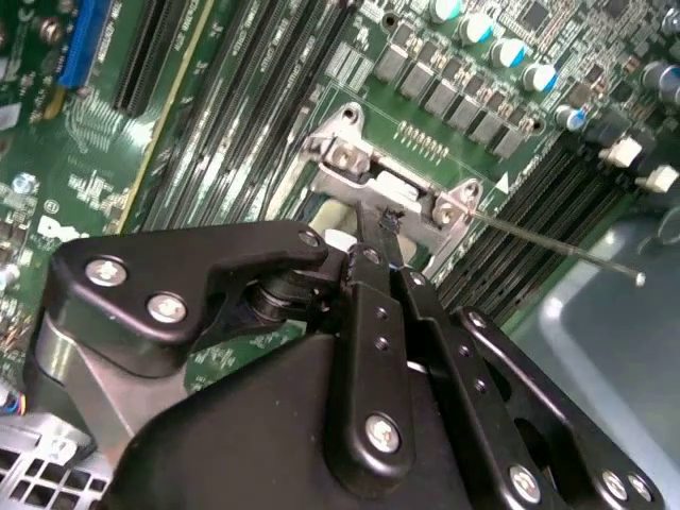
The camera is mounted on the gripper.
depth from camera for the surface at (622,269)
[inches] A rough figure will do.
7in
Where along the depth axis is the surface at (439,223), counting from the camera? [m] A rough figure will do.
0.17m
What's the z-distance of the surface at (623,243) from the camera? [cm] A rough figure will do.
17cm
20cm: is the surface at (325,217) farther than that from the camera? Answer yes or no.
no
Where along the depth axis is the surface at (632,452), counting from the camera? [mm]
134mm
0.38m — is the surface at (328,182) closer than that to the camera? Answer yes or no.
yes
